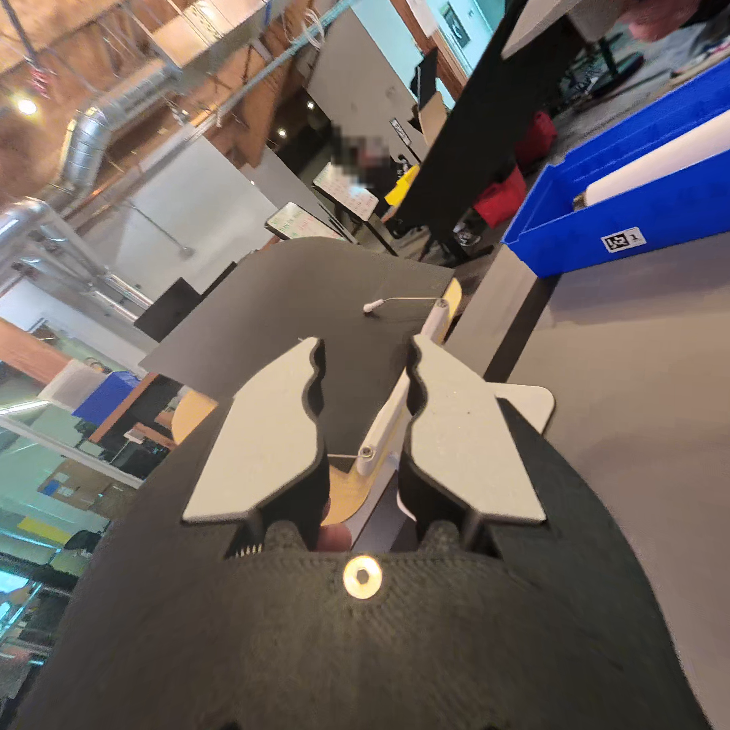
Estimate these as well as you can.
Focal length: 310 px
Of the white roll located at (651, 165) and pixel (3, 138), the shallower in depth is the white roll located at (651, 165).
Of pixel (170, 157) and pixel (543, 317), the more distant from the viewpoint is pixel (170, 157).
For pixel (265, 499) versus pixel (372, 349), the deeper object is pixel (372, 349).
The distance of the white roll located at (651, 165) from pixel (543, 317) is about 0.23 m.
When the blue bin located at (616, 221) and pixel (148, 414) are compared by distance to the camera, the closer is the blue bin located at (616, 221).
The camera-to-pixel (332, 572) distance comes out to 0.05 m.
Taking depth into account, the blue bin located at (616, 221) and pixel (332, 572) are 0.52 m apart.
